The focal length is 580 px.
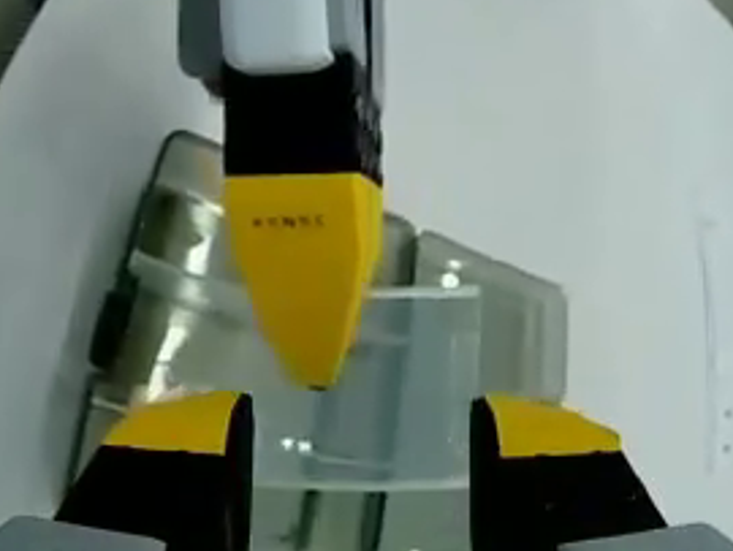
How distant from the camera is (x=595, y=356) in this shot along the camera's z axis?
0.369m

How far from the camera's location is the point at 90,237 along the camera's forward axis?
22.2 cm

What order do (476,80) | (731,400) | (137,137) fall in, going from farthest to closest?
(731,400), (476,80), (137,137)

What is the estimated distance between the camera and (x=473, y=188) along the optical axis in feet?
1.129

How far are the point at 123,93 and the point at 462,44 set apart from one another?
240 millimetres

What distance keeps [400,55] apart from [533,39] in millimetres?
154

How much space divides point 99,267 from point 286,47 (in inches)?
6.57

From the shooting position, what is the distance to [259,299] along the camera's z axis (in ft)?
0.373

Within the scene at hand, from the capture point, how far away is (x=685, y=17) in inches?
26.37

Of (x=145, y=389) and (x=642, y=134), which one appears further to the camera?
(x=642, y=134)

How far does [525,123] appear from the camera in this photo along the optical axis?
39.0 centimetres

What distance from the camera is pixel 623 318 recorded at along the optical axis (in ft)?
1.299

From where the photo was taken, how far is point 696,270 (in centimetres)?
47.7

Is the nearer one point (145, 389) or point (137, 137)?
point (145, 389)

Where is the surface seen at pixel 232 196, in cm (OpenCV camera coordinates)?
(-2.5, -1.4, 10.4)

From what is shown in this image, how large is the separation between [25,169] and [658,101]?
56.6cm

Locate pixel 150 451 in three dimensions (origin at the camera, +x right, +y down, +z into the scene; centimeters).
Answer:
(-3.3, 2.9, 8.4)
